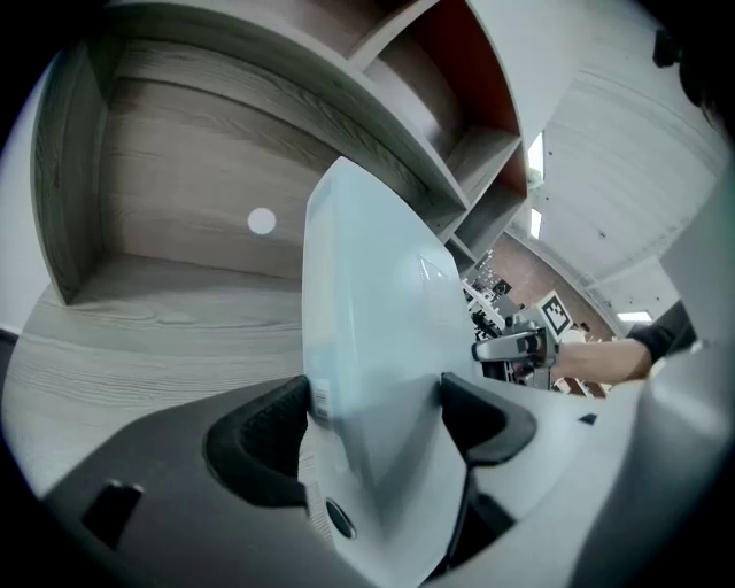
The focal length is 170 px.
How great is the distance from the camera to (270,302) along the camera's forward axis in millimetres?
303

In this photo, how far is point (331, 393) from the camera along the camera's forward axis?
78 millimetres

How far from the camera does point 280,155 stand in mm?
211

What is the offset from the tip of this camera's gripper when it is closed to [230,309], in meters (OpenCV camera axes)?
(-0.237, -0.028, 0.128)

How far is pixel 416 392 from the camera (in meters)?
0.09

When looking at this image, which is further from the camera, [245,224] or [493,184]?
[493,184]

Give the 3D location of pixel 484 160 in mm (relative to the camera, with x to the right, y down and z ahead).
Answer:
(242, -286, 277)

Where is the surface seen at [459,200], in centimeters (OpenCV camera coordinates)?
(16.9, -17.8, 28.6)

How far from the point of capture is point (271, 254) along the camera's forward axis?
12.74 inches

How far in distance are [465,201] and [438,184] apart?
0.209 ft

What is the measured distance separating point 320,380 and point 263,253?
32.2cm

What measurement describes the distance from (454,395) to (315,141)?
1.171 feet

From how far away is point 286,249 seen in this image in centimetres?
33.5

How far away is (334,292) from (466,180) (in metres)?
0.40

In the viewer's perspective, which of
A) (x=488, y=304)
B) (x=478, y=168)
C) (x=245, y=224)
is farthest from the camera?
(x=488, y=304)

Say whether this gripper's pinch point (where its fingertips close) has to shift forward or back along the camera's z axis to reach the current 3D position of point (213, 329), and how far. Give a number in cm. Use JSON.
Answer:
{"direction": "forward", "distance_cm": 8.8}

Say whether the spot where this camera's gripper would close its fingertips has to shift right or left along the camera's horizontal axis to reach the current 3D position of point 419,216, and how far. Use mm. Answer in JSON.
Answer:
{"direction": "right", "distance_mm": 110}

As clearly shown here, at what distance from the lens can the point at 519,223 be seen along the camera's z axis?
343.5 cm

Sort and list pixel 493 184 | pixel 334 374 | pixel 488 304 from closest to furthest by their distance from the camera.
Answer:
pixel 334 374, pixel 493 184, pixel 488 304

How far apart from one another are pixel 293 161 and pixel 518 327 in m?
0.46

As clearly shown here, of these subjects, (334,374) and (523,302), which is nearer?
(334,374)

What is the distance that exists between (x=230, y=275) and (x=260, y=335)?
15.1cm

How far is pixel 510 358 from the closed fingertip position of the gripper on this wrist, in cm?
19.2

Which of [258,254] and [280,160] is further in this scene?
[258,254]

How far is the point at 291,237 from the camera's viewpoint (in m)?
0.32

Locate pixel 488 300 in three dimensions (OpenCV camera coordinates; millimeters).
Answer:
(1677, 92, 2198)

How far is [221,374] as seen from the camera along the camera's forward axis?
0.541ft
